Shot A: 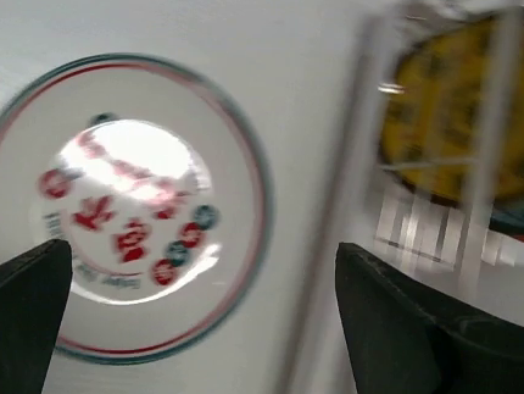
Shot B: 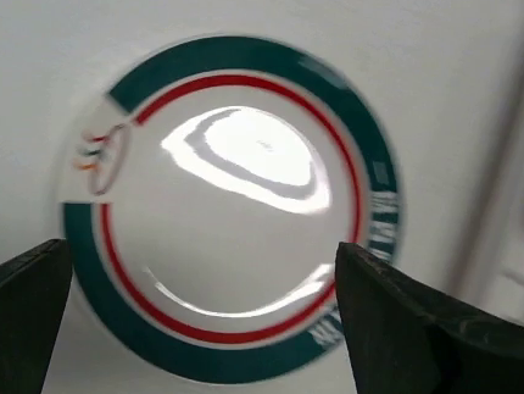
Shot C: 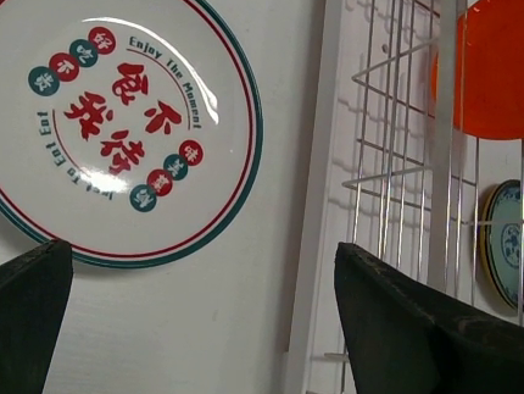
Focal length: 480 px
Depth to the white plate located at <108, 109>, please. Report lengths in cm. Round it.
30
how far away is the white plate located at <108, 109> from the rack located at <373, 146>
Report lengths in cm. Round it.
23
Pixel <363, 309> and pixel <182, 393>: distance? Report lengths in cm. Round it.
25
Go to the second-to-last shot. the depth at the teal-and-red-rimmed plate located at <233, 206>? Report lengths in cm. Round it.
30
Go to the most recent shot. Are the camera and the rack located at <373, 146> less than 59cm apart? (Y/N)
Y.
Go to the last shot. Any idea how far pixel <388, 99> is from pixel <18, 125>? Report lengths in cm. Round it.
33
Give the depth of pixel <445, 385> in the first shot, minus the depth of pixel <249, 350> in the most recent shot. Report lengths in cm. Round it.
-29
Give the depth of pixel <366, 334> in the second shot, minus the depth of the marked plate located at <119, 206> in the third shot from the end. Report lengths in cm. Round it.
-20
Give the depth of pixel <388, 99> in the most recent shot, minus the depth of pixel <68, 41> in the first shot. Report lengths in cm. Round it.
16
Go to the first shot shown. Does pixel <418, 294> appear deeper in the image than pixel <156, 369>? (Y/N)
N.
